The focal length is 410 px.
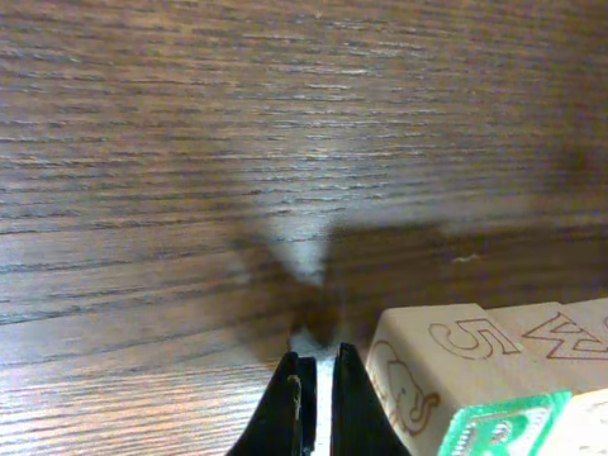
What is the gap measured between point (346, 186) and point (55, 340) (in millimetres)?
63

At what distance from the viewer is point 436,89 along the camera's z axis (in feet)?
0.260

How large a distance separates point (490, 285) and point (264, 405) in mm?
71

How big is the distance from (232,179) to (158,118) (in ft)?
0.053

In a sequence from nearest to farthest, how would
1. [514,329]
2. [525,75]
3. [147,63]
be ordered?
[147,63] → [525,75] → [514,329]

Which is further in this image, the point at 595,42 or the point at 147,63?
the point at 595,42

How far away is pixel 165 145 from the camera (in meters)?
0.069

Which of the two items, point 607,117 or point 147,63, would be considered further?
point 607,117

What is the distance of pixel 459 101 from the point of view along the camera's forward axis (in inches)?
3.23

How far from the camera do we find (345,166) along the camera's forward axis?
0.265 ft

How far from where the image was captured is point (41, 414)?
0.276 ft

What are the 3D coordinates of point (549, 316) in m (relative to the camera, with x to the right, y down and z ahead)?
(0.069, 0.025, 0.113)

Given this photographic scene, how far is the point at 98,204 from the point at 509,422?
0.089 metres

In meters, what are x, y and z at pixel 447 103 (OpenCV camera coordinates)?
(0.029, -0.025, 0.081)

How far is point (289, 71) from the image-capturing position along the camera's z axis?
0.229 feet

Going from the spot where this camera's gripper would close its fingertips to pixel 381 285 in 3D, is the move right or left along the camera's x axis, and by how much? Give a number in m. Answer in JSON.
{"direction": "right", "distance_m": 0.018}

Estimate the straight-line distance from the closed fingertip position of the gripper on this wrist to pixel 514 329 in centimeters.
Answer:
5.6

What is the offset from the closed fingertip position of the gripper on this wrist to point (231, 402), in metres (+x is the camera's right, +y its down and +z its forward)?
(-0.018, 0.008, 0.003)

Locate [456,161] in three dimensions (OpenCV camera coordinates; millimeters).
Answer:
(33, -14, 88)

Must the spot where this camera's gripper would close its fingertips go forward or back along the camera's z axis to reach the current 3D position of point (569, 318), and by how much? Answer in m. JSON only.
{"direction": "forward", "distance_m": 0.018}

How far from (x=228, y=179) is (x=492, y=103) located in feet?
0.184

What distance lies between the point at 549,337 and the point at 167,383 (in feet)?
0.310

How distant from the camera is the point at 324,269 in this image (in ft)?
0.294

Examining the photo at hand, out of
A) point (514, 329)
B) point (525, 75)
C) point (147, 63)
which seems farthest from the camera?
point (514, 329)

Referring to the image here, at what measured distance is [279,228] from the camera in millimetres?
82

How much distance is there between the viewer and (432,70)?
77 mm

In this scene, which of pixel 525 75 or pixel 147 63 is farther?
pixel 525 75
